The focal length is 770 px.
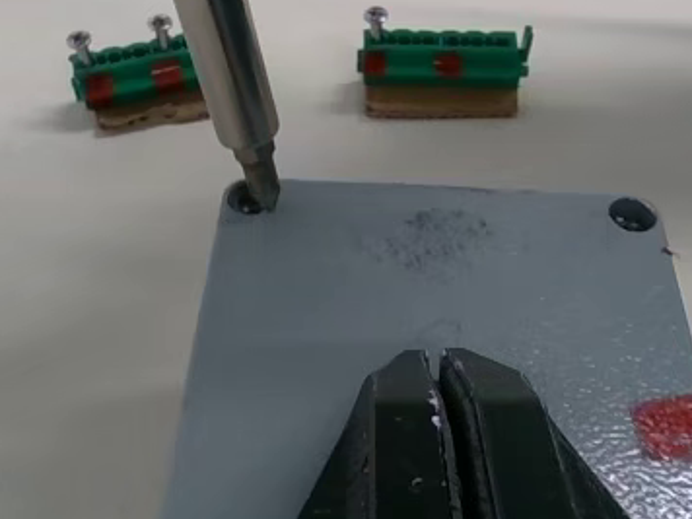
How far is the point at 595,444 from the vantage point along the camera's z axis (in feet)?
0.31

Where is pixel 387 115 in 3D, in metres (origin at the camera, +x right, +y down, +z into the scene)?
(0.012, -0.041, 0.224)

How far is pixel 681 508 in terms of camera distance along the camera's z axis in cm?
8.8

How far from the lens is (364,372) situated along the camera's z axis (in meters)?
0.10

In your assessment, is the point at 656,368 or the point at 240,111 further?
the point at 240,111

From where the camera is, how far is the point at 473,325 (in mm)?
108

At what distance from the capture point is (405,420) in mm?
84

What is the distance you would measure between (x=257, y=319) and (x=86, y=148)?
0.13 m

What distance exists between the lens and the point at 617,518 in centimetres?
7.4

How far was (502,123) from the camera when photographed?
226mm

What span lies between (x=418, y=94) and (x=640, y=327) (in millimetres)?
130

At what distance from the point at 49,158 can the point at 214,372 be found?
13.8 centimetres

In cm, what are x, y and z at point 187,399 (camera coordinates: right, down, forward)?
(-2.1, 1.8, 10.0)

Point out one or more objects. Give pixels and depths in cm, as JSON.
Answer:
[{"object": "grey lid", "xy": [438, 288], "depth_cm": 11.2}]

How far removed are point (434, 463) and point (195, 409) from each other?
37 millimetres

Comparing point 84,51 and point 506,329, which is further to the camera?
point 84,51

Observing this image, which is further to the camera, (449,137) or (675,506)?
(449,137)

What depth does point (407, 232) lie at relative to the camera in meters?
0.12
